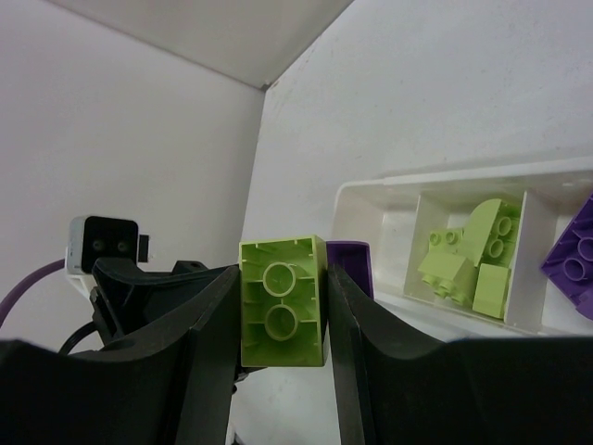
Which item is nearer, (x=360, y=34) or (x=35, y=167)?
(x=360, y=34)

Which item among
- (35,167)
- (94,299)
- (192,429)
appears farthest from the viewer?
(35,167)

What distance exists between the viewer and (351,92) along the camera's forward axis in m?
0.507

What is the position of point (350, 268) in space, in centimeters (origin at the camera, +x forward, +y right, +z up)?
(17.5, 2.5, -2.1)

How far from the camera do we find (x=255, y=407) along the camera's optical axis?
56.9 centimetres

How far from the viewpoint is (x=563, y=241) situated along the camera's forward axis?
205mm

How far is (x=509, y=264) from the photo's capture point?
0.818ft

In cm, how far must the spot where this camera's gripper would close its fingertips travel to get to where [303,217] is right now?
41.0

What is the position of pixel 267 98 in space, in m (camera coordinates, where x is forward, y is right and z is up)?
(0.835, -0.070, 0.289)

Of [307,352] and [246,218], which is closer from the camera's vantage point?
[307,352]

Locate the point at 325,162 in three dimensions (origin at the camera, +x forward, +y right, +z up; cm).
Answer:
(53.0, 4.0, 9.0)

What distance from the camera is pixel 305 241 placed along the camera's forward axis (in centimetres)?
13.6

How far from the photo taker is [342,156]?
0.492m

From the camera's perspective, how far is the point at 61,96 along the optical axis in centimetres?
71.2

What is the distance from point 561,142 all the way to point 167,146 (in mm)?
739

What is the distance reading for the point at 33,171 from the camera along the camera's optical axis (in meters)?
0.681

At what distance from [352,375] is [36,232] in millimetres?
782

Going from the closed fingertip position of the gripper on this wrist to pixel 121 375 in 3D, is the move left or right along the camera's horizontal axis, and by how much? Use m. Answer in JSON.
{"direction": "left", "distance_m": 0.018}

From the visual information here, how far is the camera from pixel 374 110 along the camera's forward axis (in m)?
0.447

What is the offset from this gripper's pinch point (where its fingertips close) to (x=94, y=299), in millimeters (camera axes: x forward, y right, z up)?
(76, -122, -27)

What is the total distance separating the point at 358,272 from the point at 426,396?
0.133 metres

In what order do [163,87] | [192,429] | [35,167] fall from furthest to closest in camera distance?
[163,87], [35,167], [192,429]

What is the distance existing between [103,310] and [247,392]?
1.461 ft

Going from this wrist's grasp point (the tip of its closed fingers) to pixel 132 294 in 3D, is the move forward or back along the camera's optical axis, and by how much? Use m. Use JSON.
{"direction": "forward", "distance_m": 0.059}

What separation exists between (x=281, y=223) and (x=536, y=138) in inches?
16.48

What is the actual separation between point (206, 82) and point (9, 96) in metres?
0.384

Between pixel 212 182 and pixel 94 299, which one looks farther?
pixel 212 182
